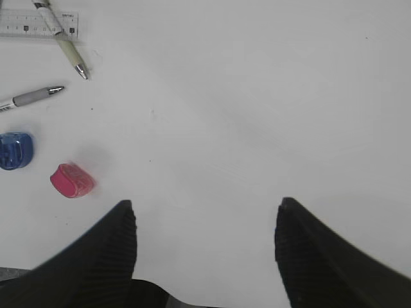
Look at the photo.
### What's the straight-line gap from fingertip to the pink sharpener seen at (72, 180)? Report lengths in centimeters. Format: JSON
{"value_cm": 24.3}

